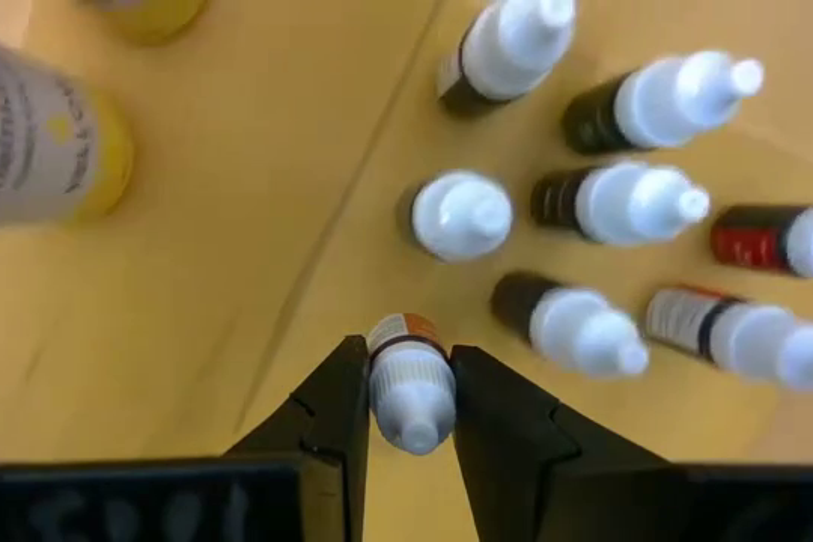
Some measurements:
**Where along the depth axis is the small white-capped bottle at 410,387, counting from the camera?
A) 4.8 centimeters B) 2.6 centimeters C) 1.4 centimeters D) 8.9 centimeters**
D) 8.9 centimeters

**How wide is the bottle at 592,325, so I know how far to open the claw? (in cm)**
1.7 centimeters

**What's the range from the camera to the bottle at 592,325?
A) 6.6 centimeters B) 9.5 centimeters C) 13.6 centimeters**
B) 9.5 centimeters

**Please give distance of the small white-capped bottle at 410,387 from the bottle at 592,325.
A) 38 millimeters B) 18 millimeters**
A) 38 millimeters

